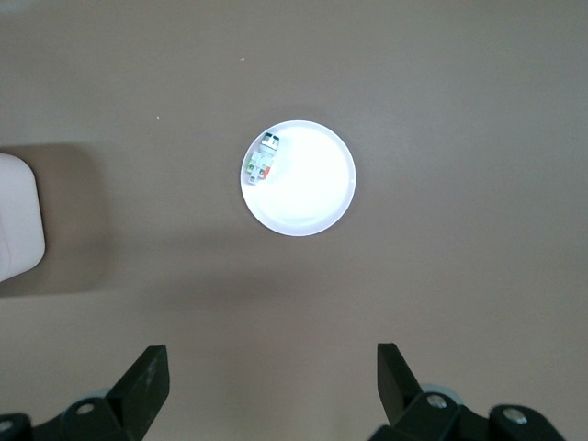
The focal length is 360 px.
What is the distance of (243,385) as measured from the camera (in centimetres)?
62.8

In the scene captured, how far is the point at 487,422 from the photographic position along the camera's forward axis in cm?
10.0

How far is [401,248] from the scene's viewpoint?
0.593m

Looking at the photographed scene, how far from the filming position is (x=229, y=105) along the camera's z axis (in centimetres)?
57.5

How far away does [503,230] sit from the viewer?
23.01 inches

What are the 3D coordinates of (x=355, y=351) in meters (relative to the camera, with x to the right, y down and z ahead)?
(0.102, 0.225, 0.615)

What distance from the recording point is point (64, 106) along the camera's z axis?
0.582m

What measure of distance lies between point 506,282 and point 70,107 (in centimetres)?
78.4

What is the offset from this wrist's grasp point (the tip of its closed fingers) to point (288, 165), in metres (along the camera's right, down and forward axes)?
(-0.002, -0.151, 0.415)

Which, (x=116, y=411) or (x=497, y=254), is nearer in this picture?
(x=116, y=411)

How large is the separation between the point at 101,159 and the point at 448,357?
26.82 inches

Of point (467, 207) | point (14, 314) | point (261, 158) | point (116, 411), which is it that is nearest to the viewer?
point (116, 411)

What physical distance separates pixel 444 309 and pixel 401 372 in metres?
0.536

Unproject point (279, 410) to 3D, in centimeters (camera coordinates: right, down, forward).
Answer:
(-2.9, 33.7, 63.1)

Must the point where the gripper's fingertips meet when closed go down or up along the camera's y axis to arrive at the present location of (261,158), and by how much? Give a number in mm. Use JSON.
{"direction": "up", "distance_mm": 157}

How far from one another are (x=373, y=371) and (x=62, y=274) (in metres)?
0.567

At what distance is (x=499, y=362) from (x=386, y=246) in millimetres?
286

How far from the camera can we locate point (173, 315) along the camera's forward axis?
0.617 m

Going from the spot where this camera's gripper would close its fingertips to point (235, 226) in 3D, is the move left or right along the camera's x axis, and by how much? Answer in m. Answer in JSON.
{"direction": "left", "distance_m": 0.090}

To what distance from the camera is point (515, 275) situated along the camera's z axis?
0.592 metres

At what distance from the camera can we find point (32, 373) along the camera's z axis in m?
0.636

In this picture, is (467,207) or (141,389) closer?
(141,389)

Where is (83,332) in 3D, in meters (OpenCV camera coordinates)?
(-0.378, 0.196, 0.625)

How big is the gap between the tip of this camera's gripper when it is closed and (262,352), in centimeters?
48.8

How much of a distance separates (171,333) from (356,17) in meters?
0.606

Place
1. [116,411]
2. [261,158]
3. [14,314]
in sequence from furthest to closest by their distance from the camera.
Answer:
[14,314] > [261,158] > [116,411]

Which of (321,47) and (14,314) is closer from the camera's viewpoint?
(321,47)
